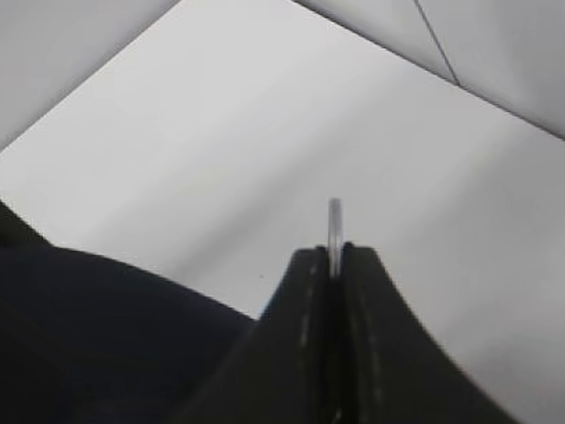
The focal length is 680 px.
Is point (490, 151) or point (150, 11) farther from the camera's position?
point (150, 11)

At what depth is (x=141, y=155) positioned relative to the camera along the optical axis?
0.56m

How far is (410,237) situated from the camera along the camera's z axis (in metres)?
0.34

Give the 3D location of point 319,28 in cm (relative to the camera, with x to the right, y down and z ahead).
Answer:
(2.8, -14.4, 52.2)

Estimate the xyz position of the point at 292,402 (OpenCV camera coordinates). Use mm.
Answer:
(1, 20, 75)

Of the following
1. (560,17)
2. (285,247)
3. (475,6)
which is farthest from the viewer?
(285,247)

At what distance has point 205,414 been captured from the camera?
7.4cm

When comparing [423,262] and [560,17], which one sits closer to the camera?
[560,17]

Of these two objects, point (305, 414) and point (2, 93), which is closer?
point (305, 414)

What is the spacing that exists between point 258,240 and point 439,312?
13.5 centimetres

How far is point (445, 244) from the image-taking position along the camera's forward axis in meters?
0.33

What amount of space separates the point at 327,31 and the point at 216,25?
0.16m

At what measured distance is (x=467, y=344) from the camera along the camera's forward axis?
292 mm

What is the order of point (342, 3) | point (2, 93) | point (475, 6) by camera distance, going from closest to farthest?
point (475, 6), point (342, 3), point (2, 93)

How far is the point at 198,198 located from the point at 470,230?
209 millimetres

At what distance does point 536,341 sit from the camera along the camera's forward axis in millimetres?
275

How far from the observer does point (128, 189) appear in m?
0.53

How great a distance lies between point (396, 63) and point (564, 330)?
225 millimetres

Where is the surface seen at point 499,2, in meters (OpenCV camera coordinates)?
(0.091, -0.088, 0.273)

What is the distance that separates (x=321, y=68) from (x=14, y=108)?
0.36 meters

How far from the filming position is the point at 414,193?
1.182 feet

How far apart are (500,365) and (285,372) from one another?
0.722ft

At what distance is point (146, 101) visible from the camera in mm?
611
